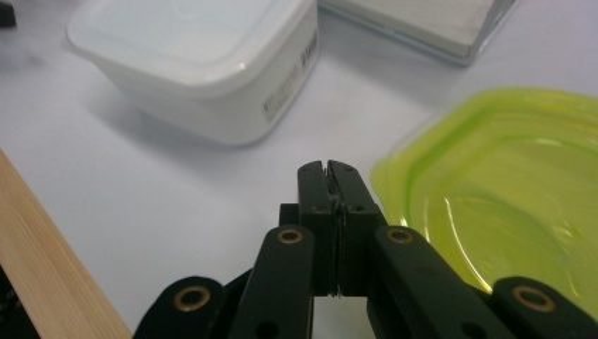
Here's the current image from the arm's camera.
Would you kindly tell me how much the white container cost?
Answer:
I'm sorry, but I can't tell its price from the photo.
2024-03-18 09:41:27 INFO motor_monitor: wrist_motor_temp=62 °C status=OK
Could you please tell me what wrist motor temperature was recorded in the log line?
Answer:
The recorded wrist motor temperature was 62 °C.
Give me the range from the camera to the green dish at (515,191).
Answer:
Its depth is about 15.3 centimeters.
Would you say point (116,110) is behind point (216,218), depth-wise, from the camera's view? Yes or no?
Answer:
Yes.
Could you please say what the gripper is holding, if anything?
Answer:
Nothing that can be seen
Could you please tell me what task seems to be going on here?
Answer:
Possibly handling items on a table
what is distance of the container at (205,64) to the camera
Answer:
14.2 centimeters, roughly.
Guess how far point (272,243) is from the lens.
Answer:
It's about 6.9 centimeters away.
